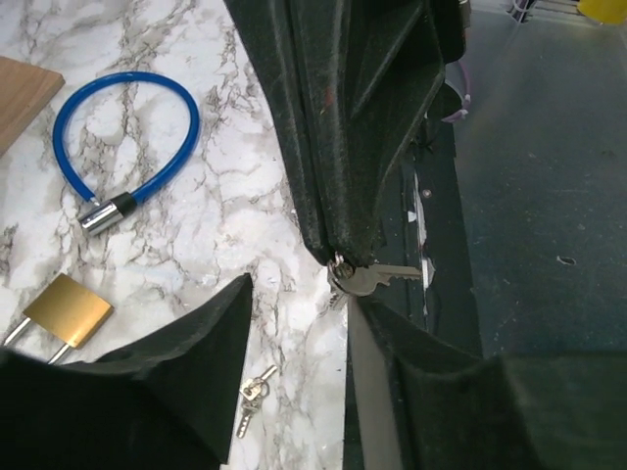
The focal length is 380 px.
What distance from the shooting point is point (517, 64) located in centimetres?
66.7

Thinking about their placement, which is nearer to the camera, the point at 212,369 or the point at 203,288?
the point at 212,369

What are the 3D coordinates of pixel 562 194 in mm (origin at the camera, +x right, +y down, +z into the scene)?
(352, -65, 543)

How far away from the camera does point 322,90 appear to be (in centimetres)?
8.8

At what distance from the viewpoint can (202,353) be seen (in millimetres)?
80

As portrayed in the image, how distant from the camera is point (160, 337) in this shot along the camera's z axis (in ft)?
0.289

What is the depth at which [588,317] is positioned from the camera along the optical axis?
458 millimetres

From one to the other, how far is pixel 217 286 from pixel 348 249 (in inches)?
13.73

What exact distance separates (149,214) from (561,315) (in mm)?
504

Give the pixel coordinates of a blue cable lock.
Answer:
[191, 122]

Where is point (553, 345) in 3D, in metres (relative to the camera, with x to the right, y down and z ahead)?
(0.272, 0.121, 0.437)

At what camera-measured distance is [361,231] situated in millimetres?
98

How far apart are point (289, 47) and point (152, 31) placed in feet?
2.034

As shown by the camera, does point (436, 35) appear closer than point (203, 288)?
Yes

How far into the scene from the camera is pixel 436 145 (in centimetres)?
55.2

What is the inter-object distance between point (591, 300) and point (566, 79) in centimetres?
41.6

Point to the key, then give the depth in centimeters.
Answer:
(384, 277), 10.6 centimeters

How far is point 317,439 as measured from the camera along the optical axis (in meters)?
0.364

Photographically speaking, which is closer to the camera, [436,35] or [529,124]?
[436,35]

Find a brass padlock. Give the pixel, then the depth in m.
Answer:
(67, 310), 0.370 m
